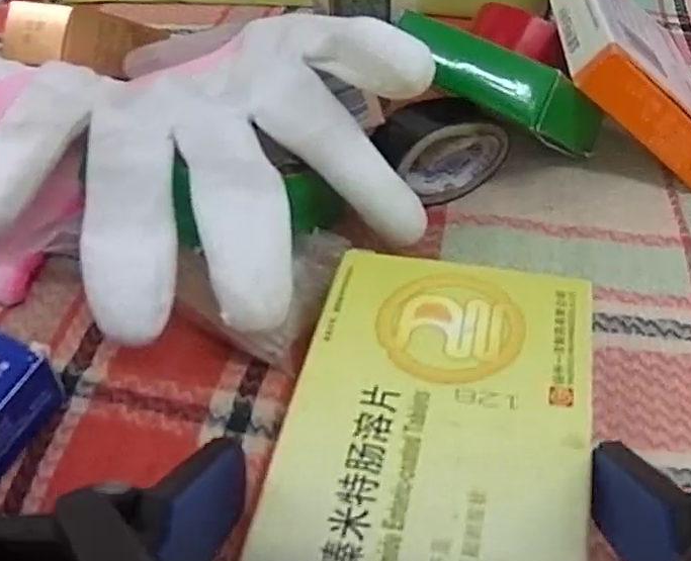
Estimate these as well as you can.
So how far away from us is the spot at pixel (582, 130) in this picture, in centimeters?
24.0 centimeters, roughly.
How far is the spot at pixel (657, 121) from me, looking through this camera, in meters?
The spot at pixel (657, 121) sits about 0.224 meters away.
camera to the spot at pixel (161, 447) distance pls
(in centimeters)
Roughly 17.7 centimeters.
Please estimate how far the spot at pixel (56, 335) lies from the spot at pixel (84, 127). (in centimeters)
They're about 6.3 centimeters apart.
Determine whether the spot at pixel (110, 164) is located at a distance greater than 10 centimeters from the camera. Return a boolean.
true
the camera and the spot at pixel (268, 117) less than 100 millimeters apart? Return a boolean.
false
